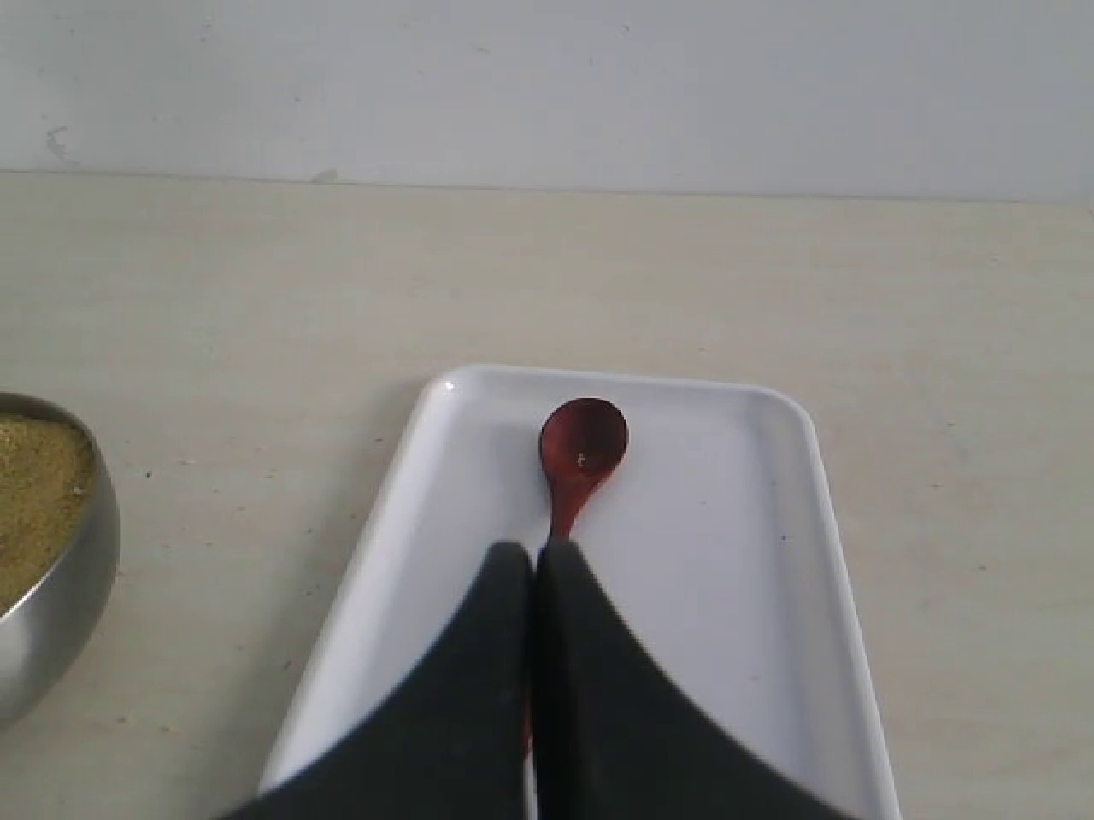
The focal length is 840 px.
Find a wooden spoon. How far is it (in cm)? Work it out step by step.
Pixel: (582, 448)
Edges: (540, 443), (601, 484)
Span in the image = √((601 - 540)² + (484 - 443)²) = 73 px
Real span ≈ 3.4 cm
Distance = focal length × real span / span in the image = 840 × 3.4 / 73 = 39.1 cm
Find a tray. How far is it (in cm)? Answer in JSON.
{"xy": [752, 566], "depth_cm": 34.9}
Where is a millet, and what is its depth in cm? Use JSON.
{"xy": [35, 496], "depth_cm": 29.7}
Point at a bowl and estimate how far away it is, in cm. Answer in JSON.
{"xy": [69, 590], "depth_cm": 26.1}
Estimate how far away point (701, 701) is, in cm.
29.9
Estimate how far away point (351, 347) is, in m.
0.48
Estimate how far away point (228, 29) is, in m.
0.60
